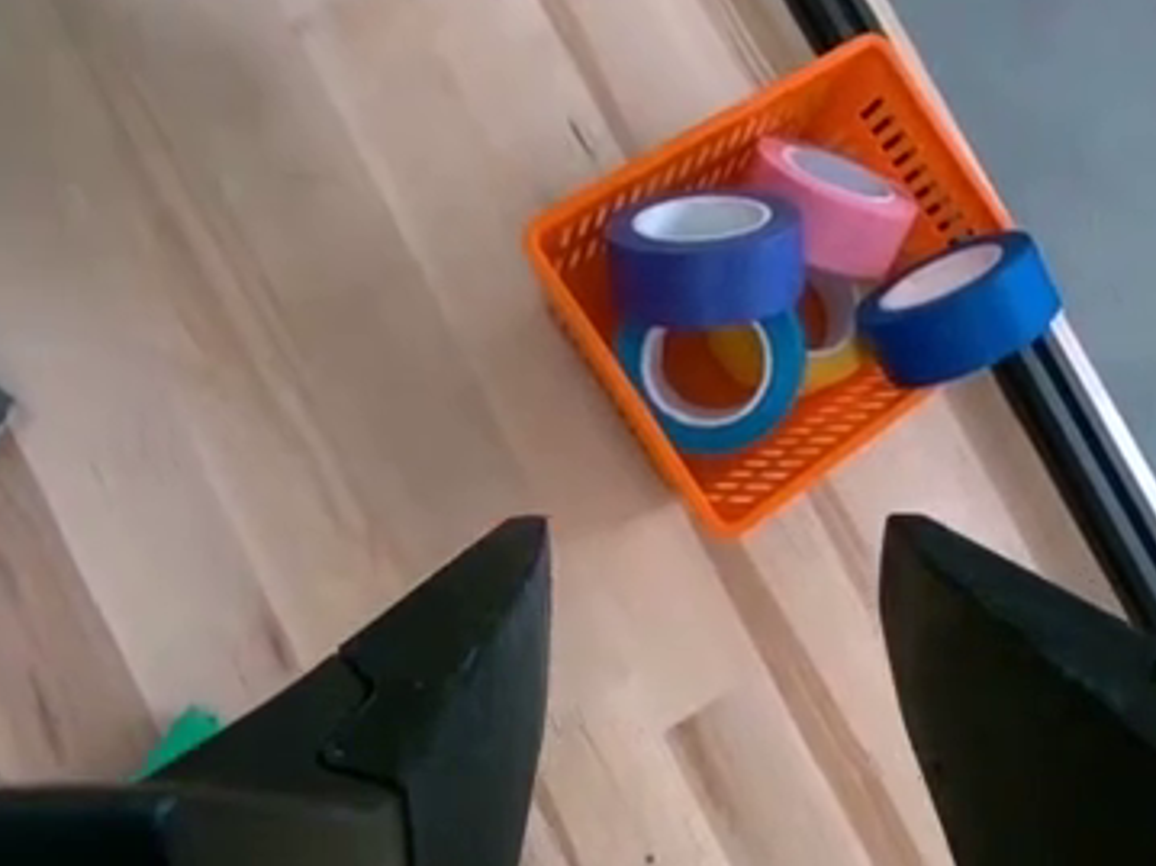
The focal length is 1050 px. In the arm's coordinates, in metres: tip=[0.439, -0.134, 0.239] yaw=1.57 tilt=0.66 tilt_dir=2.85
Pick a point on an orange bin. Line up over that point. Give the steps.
Orange bin: pixel (790, 329)
Going straight down, the gripper lands at: (501, 627)
Gap right in the image ~ 0.083 m
Gap up in the image ~ 0.091 m
Image right, in the arm's axes = (cos(yaw), sin(yaw)) = (cos(1.57), sin(1.57)) = (0.001, 1.000)
Image up, in the arm's axes = (-sin(yaw), cos(yaw)) = (-1.000, 0.001)
Move = gap right * image right + gap up * image up = 0.083 * (0.001, 1.000) + 0.091 * (-1.000, 0.001) = (-0.091, 0.083) m
Target = tip + move = (0.439, -0.134) + (-0.091, 0.083) = (0.348, -0.051) m
Length of the move = sqrt((-0.091)**2 + 0.083**2) = 0.123 m
Lined up to begin with (within 0.02 m)? 0.123 >= 0.02, so no
